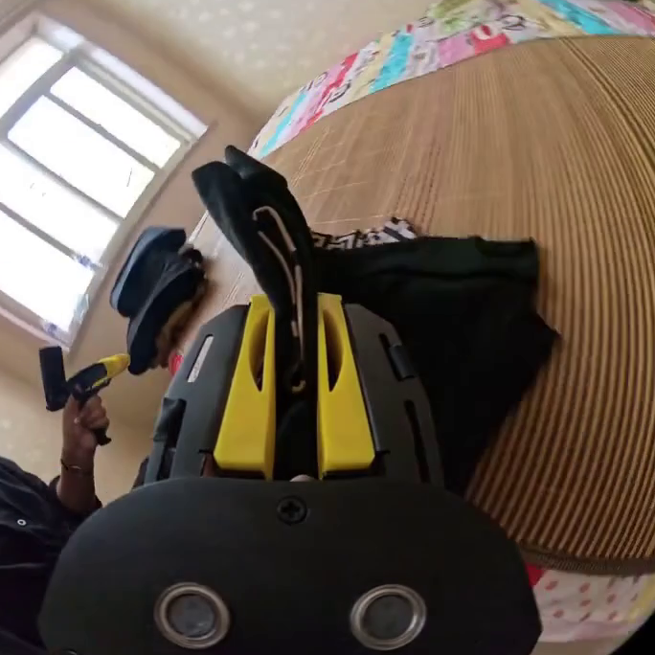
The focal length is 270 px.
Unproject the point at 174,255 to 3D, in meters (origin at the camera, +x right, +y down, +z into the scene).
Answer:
(-0.561, -0.263, 0.863)

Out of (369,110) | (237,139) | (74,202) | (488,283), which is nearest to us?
(488,283)

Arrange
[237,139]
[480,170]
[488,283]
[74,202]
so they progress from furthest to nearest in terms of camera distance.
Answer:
[237,139] → [74,202] → [480,170] → [488,283]

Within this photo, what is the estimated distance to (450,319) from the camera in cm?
25.3

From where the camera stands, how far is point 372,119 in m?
0.619

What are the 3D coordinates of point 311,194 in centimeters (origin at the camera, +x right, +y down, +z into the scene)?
(-3.4, -33.2, 62.3)

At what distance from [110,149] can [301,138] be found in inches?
70.00

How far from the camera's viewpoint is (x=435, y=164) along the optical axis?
40.3 centimetres

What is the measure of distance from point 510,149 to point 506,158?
0.074 ft

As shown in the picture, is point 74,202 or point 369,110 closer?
point 369,110

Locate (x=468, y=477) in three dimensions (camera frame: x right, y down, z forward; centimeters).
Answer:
(12.9, 13.4, 20.6)

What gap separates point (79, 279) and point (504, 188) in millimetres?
2360

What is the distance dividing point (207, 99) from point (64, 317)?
212.3 centimetres

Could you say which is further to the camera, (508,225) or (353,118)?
(353,118)

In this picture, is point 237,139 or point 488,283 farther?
point 237,139

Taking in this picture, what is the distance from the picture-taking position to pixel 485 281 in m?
0.244

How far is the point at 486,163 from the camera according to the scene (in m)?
0.330

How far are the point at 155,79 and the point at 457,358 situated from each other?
2.674 metres

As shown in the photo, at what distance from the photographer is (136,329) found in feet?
2.446

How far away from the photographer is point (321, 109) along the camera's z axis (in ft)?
3.097

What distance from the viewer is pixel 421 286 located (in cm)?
28.5

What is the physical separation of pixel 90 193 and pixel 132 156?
1.527 ft

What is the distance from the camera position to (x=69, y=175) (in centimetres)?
119.1
